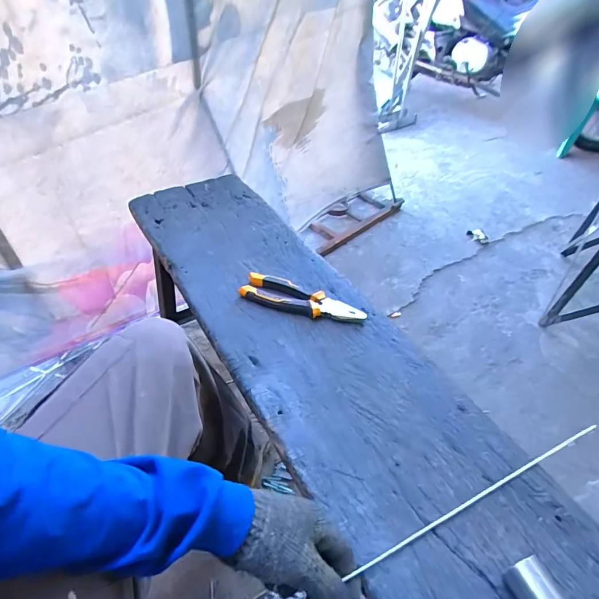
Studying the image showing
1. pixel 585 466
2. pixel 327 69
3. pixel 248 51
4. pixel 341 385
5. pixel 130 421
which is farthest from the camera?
pixel 327 69

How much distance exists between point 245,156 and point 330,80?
15.73 inches

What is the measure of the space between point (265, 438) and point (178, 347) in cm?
44.0

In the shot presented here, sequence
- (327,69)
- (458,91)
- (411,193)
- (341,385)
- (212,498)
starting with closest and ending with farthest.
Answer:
(212,498) < (341,385) < (327,69) < (411,193) < (458,91)

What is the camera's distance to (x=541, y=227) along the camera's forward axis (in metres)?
1.510

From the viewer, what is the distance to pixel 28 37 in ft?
2.359

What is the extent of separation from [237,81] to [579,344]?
1.217 meters

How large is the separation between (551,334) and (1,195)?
139.1cm

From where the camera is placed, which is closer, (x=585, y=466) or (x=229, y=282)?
(x=229, y=282)

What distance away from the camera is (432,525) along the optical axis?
0.410 metres

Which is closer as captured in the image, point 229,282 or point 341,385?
point 341,385

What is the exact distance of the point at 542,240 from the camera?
1.453m

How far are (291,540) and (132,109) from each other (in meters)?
0.989

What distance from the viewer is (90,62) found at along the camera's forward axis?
84.3cm

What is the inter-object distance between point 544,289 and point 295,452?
3.709 feet

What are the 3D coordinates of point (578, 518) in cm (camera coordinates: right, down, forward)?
(30.0, 23.6, 42.6)

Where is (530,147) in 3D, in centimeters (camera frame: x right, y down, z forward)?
(117.4, -77.2, 201.4)

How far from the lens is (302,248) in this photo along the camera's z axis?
735 millimetres

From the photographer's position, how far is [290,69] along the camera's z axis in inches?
47.24

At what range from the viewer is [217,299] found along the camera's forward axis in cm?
63.2

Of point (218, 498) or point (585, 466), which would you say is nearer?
point (218, 498)

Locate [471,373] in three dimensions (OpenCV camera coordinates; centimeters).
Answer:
(44.7, 19.2, 103.0)

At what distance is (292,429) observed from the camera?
1.579 ft
